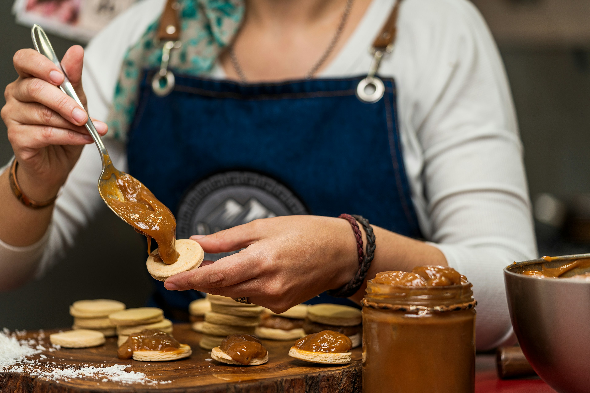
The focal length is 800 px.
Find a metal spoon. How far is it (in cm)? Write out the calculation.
Position in the image: (69, 91)
Endpoints: (36, 23), (126, 221)
Span in the image = √((126 - 36)² + (221 - 23)²) = 217 px
Real span ≈ 18.8 cm
Depth = focal length × real span / span in the image = 800 × 18.8 / 217 = 69.3 cm
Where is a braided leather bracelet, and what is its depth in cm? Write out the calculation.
Position in the image: (362, 258)
Endpoints: (350, 296), (366, 218)
Span in the image = √((366 - 350)² + (296 - 218)²) = 80 px
Real span ≈ 6.4 cm
Depth = focal length × real span / span in the image = 800 × 6.4 / 80 = 64.0 cm
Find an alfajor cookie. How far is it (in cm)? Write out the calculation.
Position in the image: (323, 348)
Endpoints: (289, 349), (351, 347)
Span in the image = √((351 - 289)² + (349 - 347)²) = 62 px
Real span ≈ 4.8 cm
Depth = focal length × real span / span in the image = 800 × 4.8 / 62 = 61.9 cm
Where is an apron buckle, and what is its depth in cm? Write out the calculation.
Position in the image: (164, 73)
Endpoints: (160, 96), (171, 40)
Span in the image = √((171 - 160)² + (96 - 40)²) = 57 px
Real span ≈ 6.3 cm
Depth = focal length × real span / span in the image = 800 × 6.3 / 57 = 88.4 cm
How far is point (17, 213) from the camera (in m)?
0.757
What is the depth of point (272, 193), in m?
0.832
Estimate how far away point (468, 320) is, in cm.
56.1
